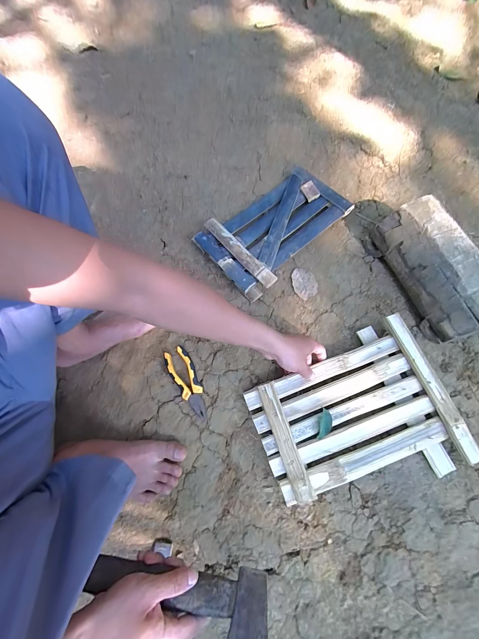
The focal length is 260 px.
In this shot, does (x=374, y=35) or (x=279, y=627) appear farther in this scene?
(x=374, y=35)

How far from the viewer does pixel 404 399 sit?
50.2cm

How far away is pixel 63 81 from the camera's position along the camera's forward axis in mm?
1024

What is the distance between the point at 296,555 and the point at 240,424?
23.1 centimetres

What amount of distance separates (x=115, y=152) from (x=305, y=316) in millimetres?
735

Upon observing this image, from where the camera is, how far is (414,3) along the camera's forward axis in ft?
3.205

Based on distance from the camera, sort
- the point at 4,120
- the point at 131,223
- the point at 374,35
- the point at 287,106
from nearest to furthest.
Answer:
1. the point at 4,120
2. the point at 131,223
3. the point at 287,106
4. the point at 374,35

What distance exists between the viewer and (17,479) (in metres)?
0.275

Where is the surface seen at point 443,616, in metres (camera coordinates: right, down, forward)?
(0.326, 0.476, 0.418)

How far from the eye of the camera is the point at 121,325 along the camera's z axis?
0.552 meters

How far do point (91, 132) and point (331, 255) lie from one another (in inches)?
32.27

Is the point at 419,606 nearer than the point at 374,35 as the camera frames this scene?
Yes

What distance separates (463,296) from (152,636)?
66.7cm

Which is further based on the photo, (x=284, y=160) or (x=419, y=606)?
(x=284, y=160)

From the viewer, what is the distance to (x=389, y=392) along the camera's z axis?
49.6 centimetres

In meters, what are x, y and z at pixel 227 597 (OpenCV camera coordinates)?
(-0.014, 0.344, 0.322)

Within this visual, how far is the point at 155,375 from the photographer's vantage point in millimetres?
545

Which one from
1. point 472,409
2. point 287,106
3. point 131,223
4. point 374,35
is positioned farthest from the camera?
point 374,35

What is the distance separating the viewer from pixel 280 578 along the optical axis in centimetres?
43.6

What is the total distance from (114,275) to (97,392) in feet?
1.221

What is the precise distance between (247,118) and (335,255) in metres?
0.498

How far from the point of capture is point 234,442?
50.3cm

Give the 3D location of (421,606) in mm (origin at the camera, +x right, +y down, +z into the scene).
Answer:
(294, 464, 421)
